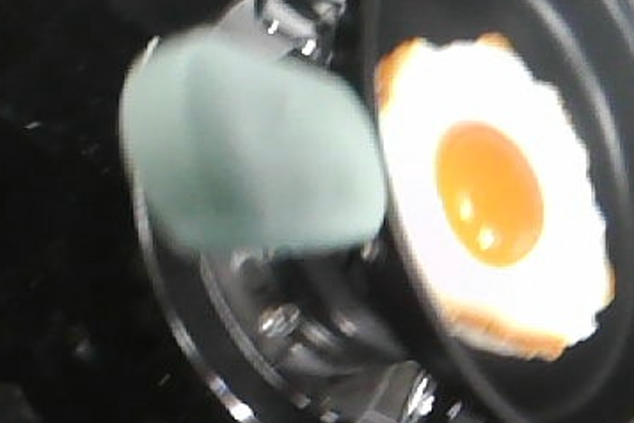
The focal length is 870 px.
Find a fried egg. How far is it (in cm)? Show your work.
Location: (483, 150)
Opposite edges: (455, 43), (537, 356)
Size in pixels = √((537 - 455)² + (356 - 43)²) = 324 px
Physical size ≈ 9.1 cm
Distance = focal length · physical size / size in pixels = 870 · 9.1 / 324 = 24.4 cm
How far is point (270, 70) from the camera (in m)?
0.13
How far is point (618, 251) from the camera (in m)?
0.30
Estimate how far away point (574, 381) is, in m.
0.26
